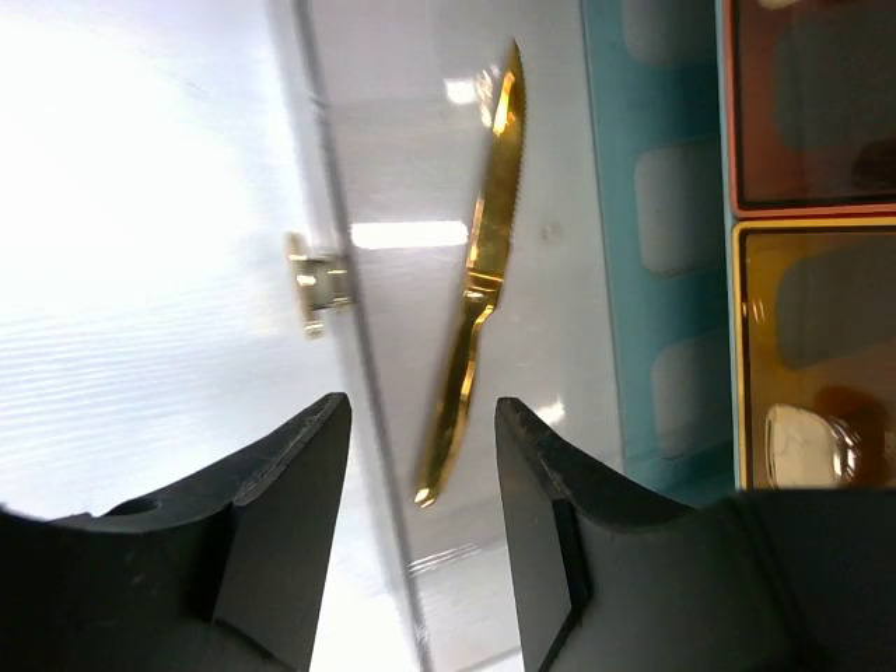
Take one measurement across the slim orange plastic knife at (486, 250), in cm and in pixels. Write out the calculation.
Actual span ≈ 20.1 cm
Opposite edges: (434, 501), (523, 78)
Apparent span = √((523 - 434)² + (501 - 78)²) = 432 px
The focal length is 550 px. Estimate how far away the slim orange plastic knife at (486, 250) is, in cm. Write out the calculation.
Distance = focal length · actual span / apparent span = 550 · 20.1 / 432 = 25.6 cm
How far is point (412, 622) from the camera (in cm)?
27.7
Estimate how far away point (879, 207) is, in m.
0.157
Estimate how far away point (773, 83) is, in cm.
17.7
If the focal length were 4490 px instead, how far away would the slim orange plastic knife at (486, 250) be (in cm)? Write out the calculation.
Distance = focal length · actual span / apparent span = 4490 · 20.1 / 432 = 208.9 cm
